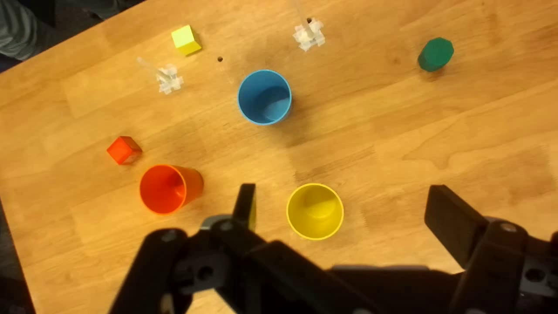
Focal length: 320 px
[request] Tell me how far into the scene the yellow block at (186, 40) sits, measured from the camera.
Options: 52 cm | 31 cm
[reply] 52 cm
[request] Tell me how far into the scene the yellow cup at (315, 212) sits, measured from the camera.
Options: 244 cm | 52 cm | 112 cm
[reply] 52 cm
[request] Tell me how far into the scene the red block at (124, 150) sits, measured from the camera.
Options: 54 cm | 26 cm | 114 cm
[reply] 54 cm
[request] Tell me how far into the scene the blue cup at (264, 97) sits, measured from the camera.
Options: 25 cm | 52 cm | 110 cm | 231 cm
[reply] 52 cm
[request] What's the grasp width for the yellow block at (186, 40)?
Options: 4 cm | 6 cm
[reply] 4 cm
